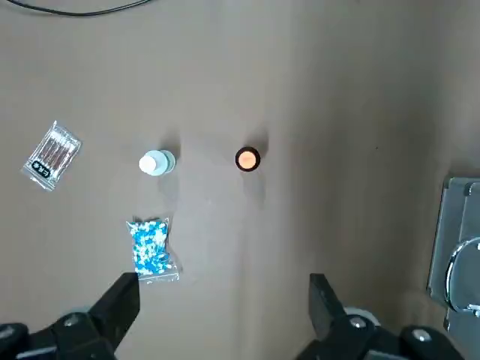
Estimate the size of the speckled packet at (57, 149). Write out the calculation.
Actual size: about 13.0 cm
Edges: (35, 181), (70, 132)
Apparent size = sqrt((70 - 35)^2 + (181 - 132)^2) = 60 px
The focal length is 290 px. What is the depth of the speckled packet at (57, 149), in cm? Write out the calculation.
Depth = focal length * actual size / apparent size = 290 * 13.0 / 60 = 62.8 cm
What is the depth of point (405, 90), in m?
0.552
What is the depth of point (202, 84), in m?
0.569
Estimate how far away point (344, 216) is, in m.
0.583
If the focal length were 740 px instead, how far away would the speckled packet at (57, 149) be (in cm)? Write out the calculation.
Depth = focal length * actual size / apparent size = 740 * 13.0 / 60 = 160.3 cm
